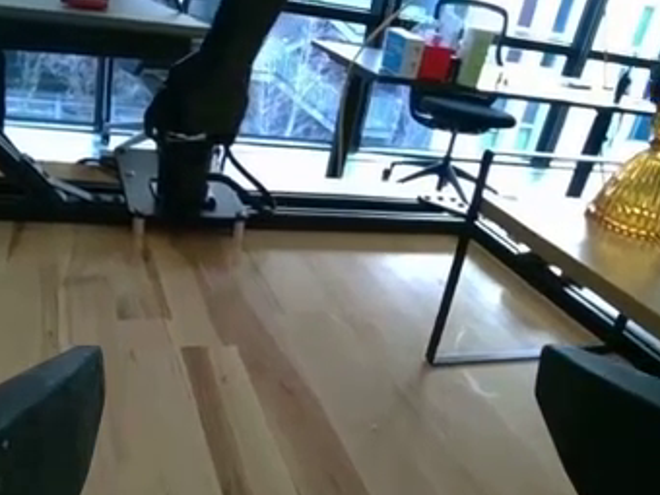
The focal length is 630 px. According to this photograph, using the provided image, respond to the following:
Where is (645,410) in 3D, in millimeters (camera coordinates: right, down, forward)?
(40, 21, 84)

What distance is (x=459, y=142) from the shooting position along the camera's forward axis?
3.942m

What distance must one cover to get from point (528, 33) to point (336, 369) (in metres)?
4.347

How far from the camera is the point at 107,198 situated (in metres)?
0.647

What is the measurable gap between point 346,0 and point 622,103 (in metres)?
1.724

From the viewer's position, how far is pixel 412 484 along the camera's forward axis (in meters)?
0.395

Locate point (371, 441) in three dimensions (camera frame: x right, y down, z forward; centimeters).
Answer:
(2.7, 13.2, 42.5)

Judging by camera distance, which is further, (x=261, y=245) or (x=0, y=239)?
(x=261, y=245)

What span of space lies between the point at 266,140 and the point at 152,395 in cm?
350.1

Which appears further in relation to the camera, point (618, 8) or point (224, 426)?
point (618, 8)

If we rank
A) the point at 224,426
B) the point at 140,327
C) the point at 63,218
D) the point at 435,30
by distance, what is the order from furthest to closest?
1. the point at 435,30
2. the point at 63,218
3. the point at 140,327
4. the point at 224,426

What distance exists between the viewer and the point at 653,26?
4.551 m

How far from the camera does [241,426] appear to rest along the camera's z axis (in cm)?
41.0

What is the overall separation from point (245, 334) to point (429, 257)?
30.4 cm

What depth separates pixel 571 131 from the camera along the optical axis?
417.3 cm

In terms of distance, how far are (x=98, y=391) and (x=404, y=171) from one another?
3712mm

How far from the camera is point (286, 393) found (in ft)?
1.479

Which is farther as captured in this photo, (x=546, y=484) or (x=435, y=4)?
(x=435, y=4)

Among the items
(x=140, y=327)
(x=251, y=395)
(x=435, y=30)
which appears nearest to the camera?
(x=251, y=395)

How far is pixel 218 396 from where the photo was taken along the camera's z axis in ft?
1.415

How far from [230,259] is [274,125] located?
10.709 feet

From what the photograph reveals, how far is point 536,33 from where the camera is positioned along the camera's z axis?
4.370 metres

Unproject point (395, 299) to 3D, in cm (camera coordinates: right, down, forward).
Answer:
(6.2, 5.2, 62.4)
